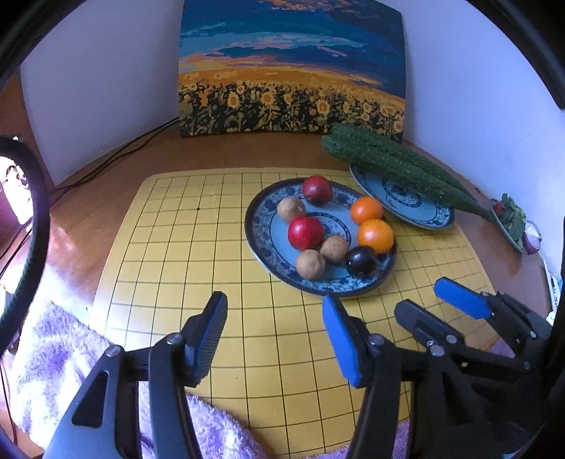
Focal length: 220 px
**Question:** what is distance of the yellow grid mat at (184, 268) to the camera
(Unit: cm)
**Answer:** Somewhere near 17.3 cm.

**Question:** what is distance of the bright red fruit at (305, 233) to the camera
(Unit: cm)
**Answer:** Somewhere near 16.8 cm.

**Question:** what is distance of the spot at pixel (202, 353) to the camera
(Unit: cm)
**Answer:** Somewhere near 7.0 cm.

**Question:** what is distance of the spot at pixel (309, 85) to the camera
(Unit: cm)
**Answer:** Somewhere near 33.0 cm.

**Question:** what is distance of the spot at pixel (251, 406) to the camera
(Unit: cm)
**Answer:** Somewhere near 10.9 cm.

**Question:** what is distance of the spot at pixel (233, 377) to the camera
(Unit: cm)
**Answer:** Somewhere near 12.1 cm.

